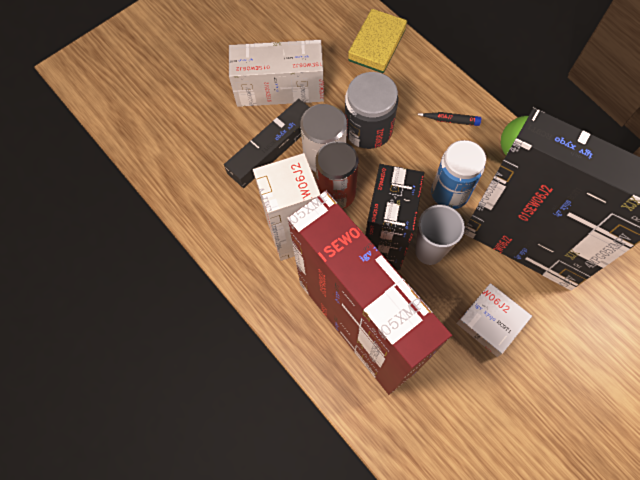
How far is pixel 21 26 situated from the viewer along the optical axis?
7.505ft

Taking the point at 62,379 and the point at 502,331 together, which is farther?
the point at 62,379

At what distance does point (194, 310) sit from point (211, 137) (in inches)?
37.27

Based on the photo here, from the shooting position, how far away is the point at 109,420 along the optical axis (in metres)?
1.735

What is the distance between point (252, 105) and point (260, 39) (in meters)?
0.152

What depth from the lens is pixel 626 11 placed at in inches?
69.69

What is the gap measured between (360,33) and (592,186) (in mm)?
572

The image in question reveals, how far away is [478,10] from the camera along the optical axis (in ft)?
7.437

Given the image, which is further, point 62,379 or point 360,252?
point 62,379

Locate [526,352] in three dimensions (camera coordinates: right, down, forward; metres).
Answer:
(0.318, 0.173, 0.879)

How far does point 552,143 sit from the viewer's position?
2.193 ft

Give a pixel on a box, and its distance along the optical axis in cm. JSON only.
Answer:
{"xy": [267, 144], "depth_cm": 97.8}

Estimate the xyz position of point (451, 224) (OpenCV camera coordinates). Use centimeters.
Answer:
(20.1, -2.4, 87.4)

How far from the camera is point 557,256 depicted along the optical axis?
33.30 inches

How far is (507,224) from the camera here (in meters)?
0.847

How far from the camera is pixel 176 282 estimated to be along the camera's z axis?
1.888 metres

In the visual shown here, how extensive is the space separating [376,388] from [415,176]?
0.324 meters

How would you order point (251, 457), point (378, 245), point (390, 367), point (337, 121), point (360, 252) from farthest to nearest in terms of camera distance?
1. point (251, 457)
2. point (337, 121)
3. point (378, 245)
4. point (390, 367)
5. point (360, 252)
